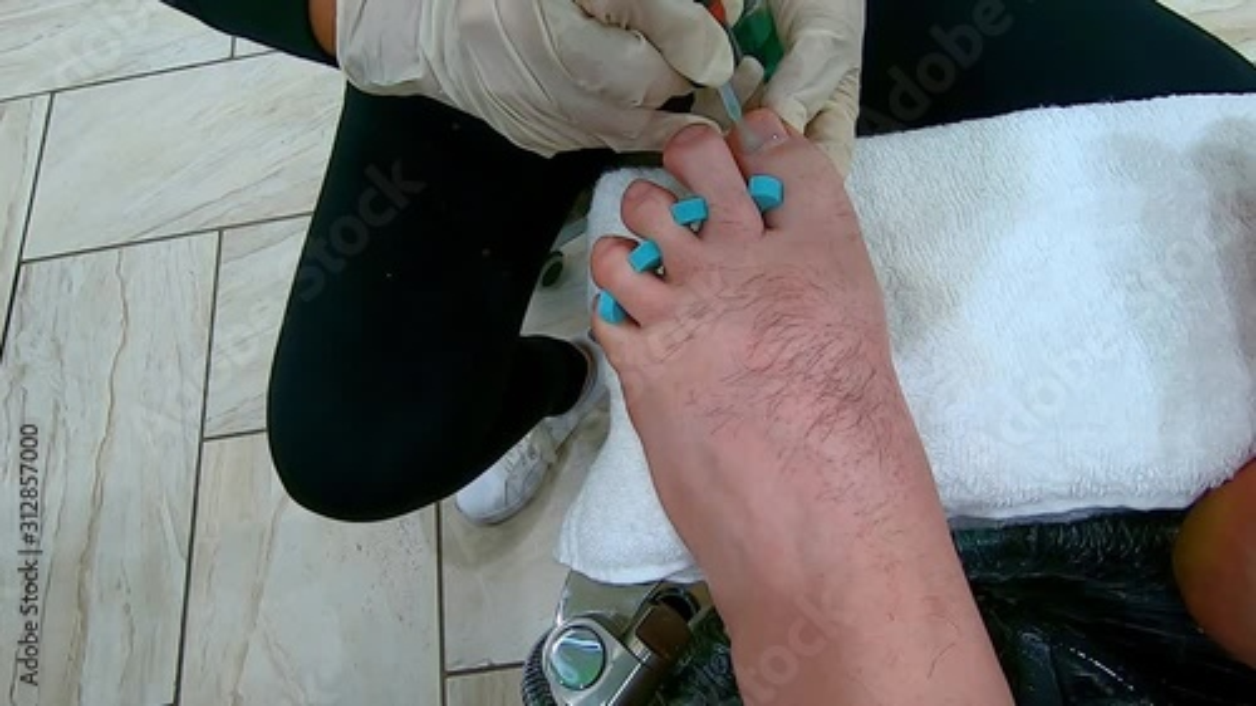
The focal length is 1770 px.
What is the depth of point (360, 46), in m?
1.31
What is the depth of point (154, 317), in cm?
196.6
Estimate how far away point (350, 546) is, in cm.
181.5
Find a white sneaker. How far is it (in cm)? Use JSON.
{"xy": [528, 458], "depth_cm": 178.4}
